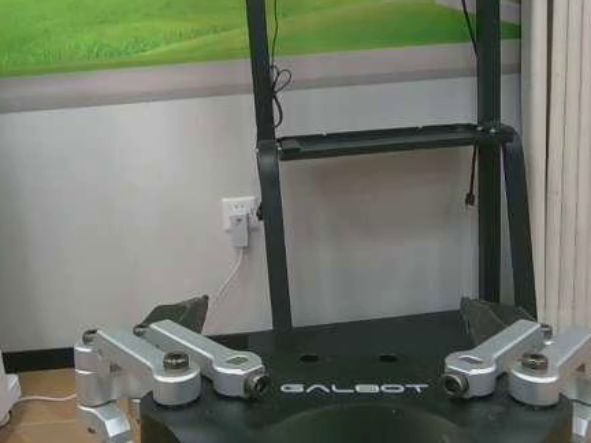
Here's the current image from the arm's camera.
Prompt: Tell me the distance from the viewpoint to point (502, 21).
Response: 49.3in

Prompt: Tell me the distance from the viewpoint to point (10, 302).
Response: 56.3in

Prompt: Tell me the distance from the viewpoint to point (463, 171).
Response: 53.4in

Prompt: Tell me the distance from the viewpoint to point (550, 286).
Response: 50.4in

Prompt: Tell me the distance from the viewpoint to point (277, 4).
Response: 48.6in

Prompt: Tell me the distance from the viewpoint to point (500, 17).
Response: 45.0in

